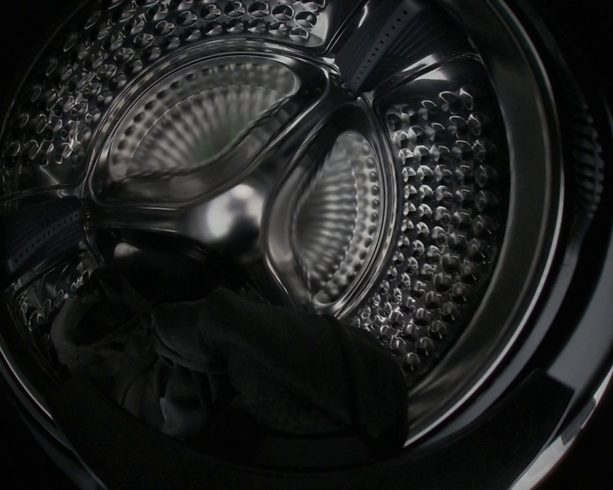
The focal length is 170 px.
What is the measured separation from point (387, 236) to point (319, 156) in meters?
0.176

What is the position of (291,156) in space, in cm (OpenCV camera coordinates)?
(-1.7, -10.2, 17.9)

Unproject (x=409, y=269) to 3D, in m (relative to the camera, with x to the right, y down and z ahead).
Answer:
(0.158, 0.038, 0.226)

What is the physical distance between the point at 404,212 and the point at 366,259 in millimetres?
106

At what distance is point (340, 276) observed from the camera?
28.7 cm

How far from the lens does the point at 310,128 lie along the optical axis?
17.9 centimetres

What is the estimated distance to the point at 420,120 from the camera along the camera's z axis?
6.00 inches

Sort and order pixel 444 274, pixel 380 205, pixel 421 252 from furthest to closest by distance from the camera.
pixel 380 205
pixel 421 252
pixel 444 274

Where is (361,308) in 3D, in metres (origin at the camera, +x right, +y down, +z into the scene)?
(0.100, 0.115, 0.277)

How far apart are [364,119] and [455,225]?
0.198 meters

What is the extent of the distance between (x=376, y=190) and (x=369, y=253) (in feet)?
0.365

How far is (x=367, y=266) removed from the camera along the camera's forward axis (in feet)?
0.944

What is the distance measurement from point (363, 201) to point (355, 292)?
0.163 metres

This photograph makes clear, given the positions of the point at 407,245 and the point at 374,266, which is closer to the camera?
the point at 407,245

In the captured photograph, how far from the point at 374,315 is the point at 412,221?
6.51 inches

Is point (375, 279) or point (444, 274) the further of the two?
point (375, 279)

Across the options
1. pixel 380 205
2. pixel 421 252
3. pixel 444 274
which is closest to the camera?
pixel 444 274

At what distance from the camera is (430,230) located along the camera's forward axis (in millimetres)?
198

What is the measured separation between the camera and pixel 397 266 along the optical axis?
0.815ft

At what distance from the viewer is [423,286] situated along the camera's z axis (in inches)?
7.85

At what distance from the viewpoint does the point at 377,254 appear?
28.2 cm

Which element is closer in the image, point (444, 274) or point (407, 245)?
point (444, 274)

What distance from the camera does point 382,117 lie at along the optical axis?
0.654 ft
